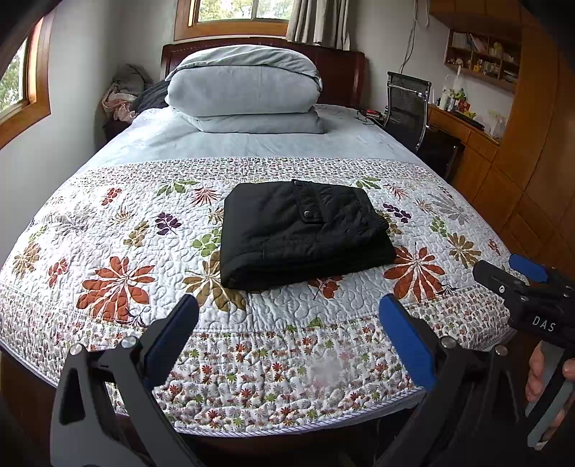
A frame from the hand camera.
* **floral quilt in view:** YES
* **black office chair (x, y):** (x=406, y=104)
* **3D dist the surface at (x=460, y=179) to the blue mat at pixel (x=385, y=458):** not in view
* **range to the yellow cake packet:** not visible
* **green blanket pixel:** no green blanket in view
